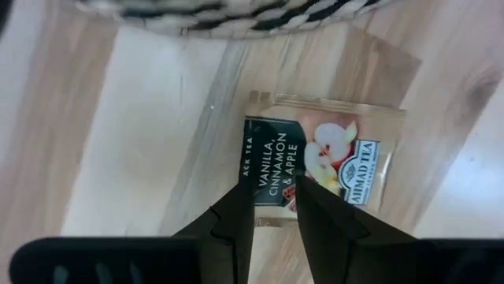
How far forward along the gripper's pointing direction does the flat cream-and-green tea sachet at (322,161) sit relative to the gripper's fingertips? Use cm. A rough figure will do.
-> 2 cm
Which way to the flat cream-and-green tea sachet at (322,161) from the tool tip, left or right?
A) left
B) right
-> B
